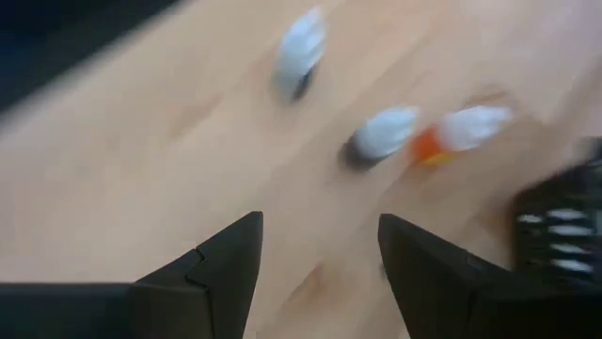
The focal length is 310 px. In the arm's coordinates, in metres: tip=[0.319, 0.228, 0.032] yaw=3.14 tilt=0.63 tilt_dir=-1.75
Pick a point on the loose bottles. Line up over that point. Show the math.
Loose bottles: pixel (380, 136)
Going straight down, the gripper lands at: (309, 231)
Error right in the picture ≈ 0.023 m
Error up in the picture ≈ 0.034 m
Picture right, in the arm's axes = (cos(yaw), sin(yaw)) = (cos(3.14), sin(3.14)) = (-1.000, 0.002)
Picture up, in the arm's axes = (-sin(yaw), cos(yaw)) = (-0.002, -1.000)
Move = error right · picture right + error up · picture up = 0.023 · (-1.000, 0.002) + 0.034 · (-0.002, -1.000) = (-0.023, -0.034) m
Target = tip + move = (0.319, 0.228) + (-0.023, -0.034) = (0.296, 0.194) m
Length of the move = √((-0.023)² + (-0.034)²) = 0.041 m
Lined up to begin with (within 0.02 m)? 0.041 ≥ 0.02, so no
